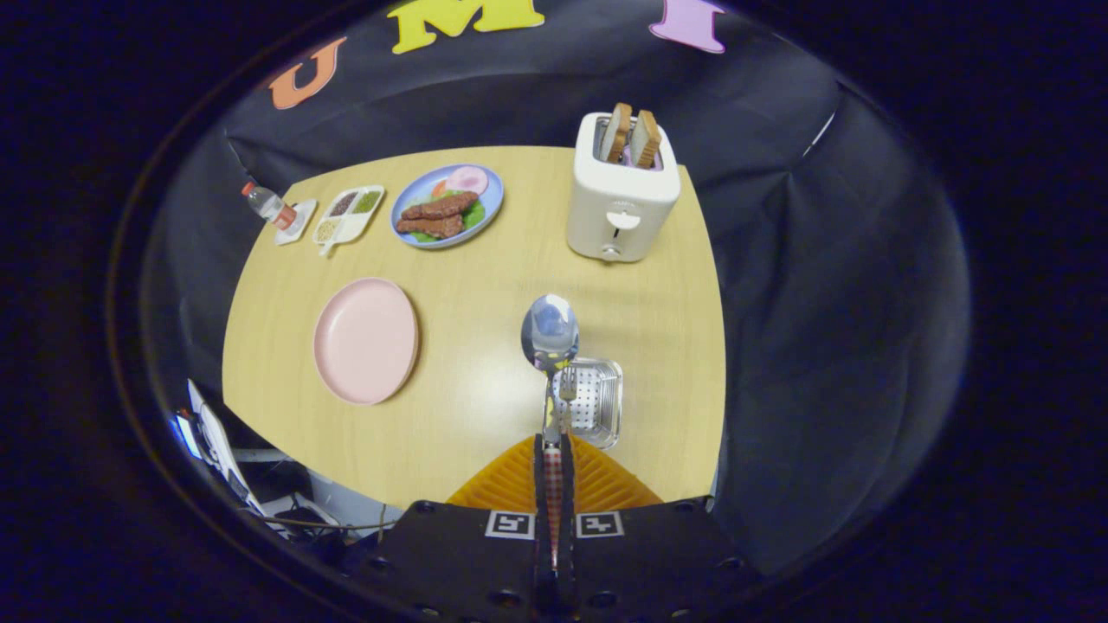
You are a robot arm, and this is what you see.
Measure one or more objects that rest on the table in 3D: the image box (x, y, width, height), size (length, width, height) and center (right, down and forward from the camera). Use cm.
- white toaster: [567, 112, 113, 150], [20.2, 11.7, 17.9], [8.3, -19.1, 35.7] cm

